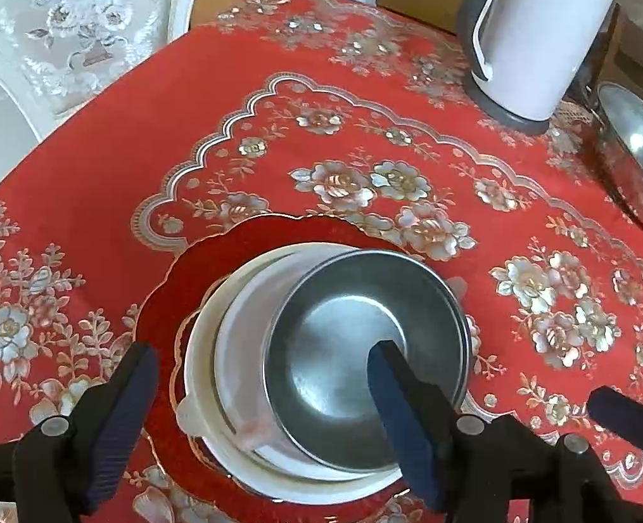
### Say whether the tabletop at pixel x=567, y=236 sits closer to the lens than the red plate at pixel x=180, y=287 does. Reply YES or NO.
NO

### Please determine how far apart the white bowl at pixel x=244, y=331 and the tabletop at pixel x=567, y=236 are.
Approximately 361 mm

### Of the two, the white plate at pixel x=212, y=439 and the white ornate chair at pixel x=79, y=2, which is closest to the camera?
The white plate

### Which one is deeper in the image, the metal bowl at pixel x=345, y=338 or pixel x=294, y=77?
Pixel x=294, y=77

